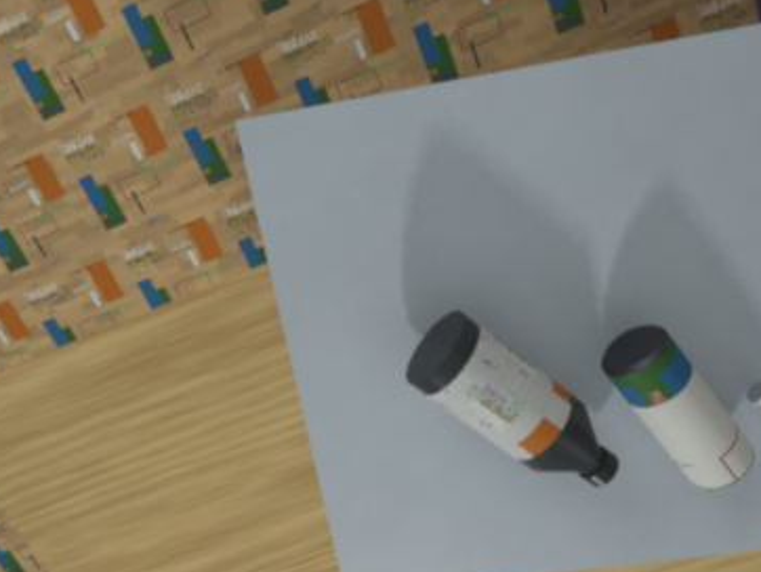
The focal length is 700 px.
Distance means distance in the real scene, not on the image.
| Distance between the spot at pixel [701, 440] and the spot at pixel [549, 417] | 11.7 centimetres |
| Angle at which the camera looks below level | 69 degrees |
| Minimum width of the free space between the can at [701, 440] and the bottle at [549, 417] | 2.6 centimetres |
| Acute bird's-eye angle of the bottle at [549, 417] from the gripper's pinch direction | 37 degrees |
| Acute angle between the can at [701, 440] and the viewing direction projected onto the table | 36 degrees |
